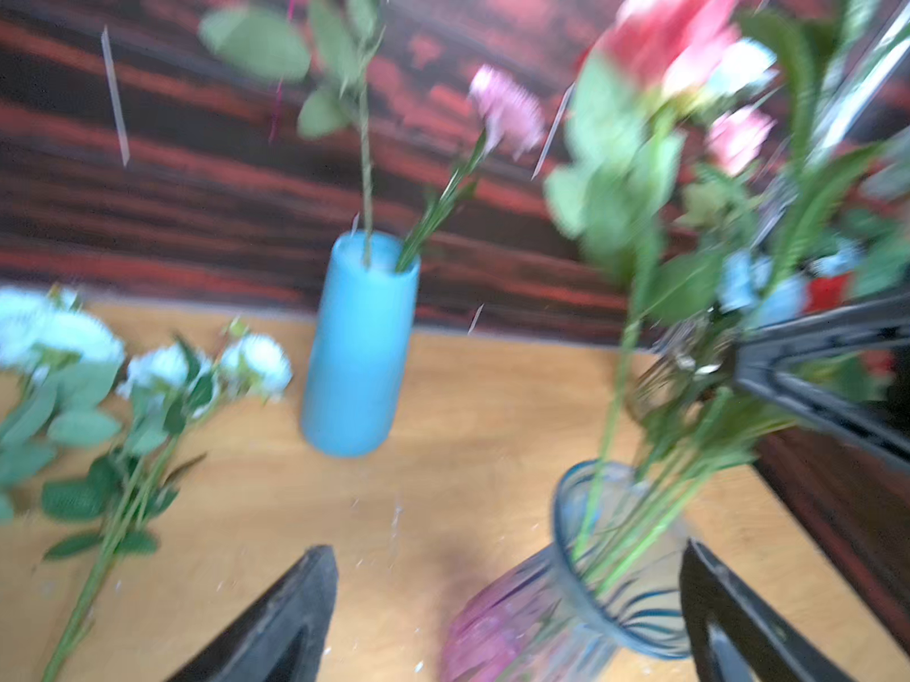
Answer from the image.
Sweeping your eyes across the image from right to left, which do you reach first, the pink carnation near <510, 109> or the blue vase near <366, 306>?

The pink carnation

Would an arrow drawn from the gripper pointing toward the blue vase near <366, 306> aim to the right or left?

Left

